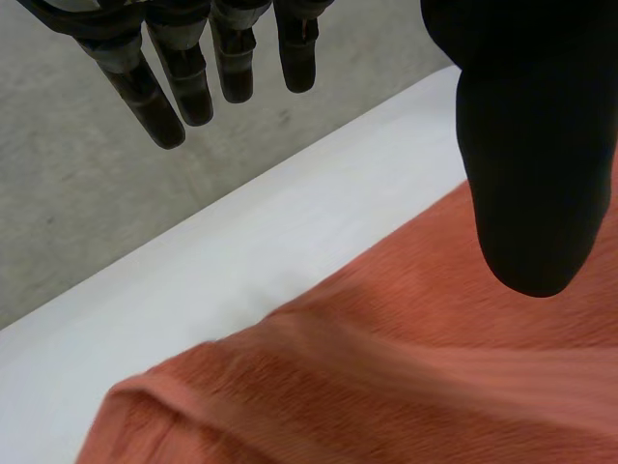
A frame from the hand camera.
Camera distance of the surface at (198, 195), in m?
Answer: Approx. 0.659 meters
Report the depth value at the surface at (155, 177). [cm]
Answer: Approx. 61.4 centimeters
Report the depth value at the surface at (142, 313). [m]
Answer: Approx. 0.427 meters
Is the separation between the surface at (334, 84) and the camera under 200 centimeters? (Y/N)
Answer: Y
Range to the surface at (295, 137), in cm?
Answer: Approx. 74.2 centimeters
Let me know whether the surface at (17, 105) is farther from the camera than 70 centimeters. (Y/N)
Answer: N
